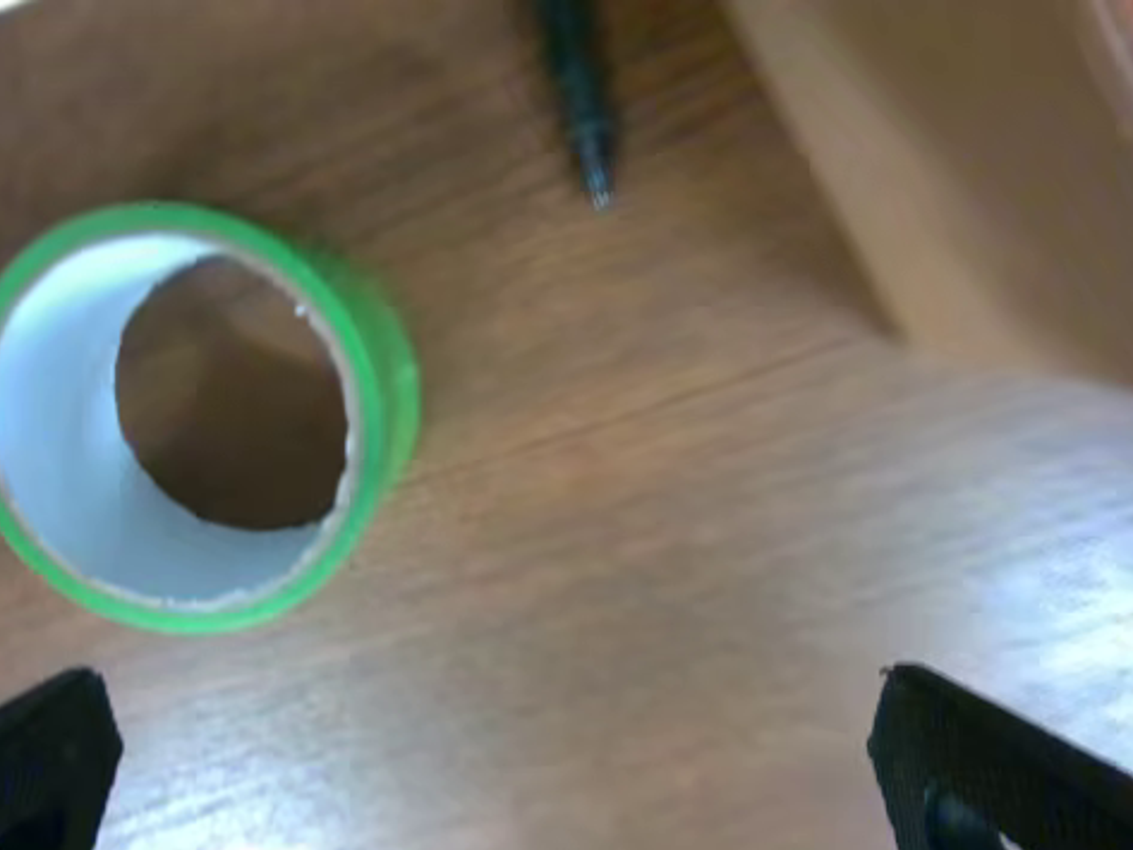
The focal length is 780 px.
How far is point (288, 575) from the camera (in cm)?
16.3
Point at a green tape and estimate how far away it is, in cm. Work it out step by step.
Position in the image: (355, 322)
Edge pixels: (94, 611), (261, 229)
Span in pixels = sqrt((261 - 94)**2 + (611 - 229)**2) = 417 px
Physical span ~ 9.0 cm
Depth = focal length * physical span / span in pixels = 780 * 9.0 / 417 = 16.8 cm
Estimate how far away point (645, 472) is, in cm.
20.6
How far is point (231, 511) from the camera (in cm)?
21.4
